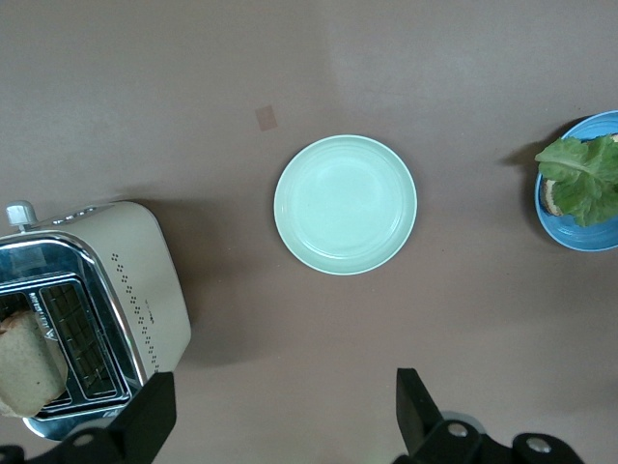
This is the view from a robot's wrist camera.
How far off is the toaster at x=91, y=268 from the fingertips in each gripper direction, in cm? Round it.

21 left, 1 up, 21 forward

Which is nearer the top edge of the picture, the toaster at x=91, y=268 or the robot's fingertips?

the toaster at x=91, y=268

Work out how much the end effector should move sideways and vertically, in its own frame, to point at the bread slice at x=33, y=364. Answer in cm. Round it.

29 left, 9 down

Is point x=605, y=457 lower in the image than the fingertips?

yes

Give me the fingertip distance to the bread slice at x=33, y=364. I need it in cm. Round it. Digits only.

37

